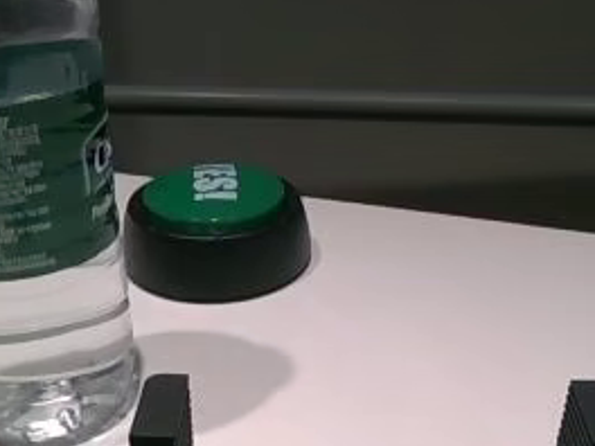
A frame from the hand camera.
The camera's distance to the surface at (406, 289) comes out to 38.8 cm.
The surface at (553, 68) is at a depth of 89.6 cm.
Of the surface at (560, 334) and the surface at (350, 233), the one nearer the lens is the surface at (560, 334).
From the surface at (553, 68) to the surface at (560, 334) it is 59.5 cm.
The camera sees the surface at (476, 73) at a depth of 90.8 cm.
